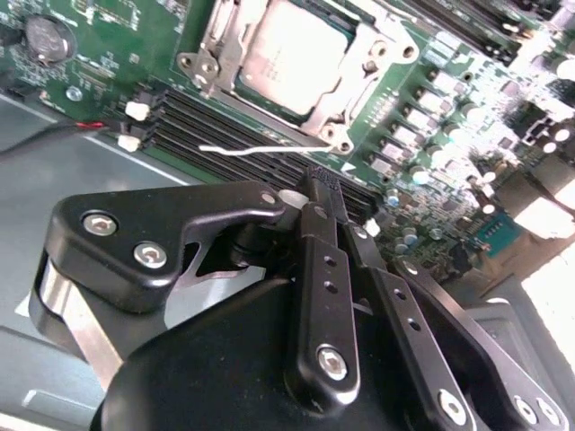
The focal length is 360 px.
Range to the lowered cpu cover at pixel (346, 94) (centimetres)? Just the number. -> 17.6
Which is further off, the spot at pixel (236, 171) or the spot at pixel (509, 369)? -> spot at pixel (236, 171)
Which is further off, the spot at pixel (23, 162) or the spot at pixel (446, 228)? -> spot at pixel (446, 228)
